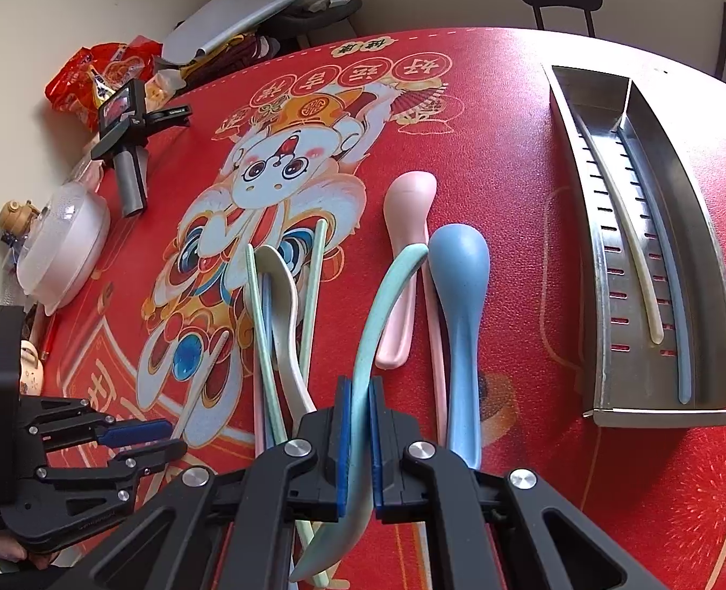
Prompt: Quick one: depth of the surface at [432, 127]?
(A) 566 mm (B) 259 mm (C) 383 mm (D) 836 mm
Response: (B) 259 mm

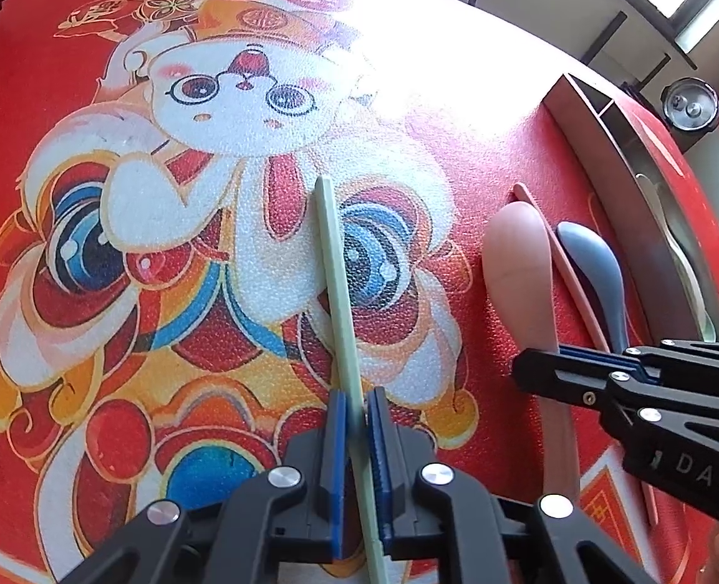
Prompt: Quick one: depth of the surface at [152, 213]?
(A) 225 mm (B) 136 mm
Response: (B) 136 mm

